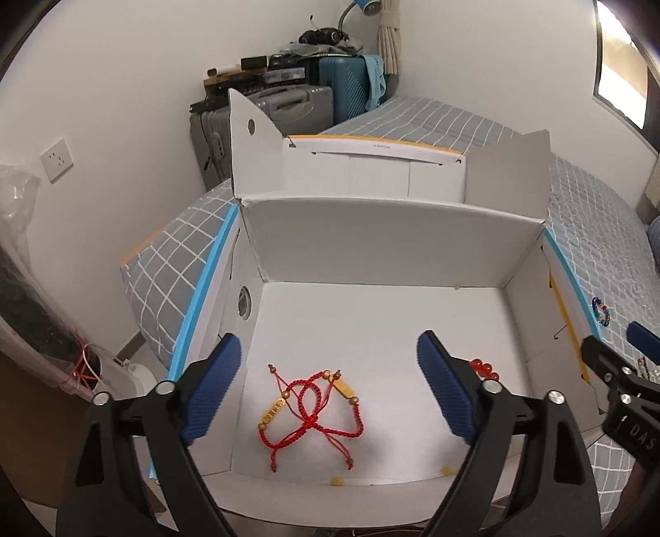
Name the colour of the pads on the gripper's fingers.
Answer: Dark blue
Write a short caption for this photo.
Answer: Robot gripper over bracelets in an open box
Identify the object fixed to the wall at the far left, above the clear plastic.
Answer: It is a white electrical wall socket.
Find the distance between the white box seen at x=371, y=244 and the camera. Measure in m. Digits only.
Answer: 0.251
